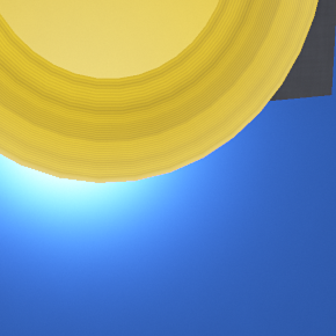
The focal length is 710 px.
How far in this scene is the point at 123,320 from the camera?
0.449 m

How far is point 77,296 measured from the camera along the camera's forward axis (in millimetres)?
429

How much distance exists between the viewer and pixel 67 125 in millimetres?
386

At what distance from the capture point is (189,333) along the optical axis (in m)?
0.477

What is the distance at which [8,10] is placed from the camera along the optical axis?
36.6cm

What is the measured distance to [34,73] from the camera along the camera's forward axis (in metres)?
0.377

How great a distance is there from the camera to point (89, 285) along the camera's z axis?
1.416 ft

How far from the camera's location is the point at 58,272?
41.9 cm
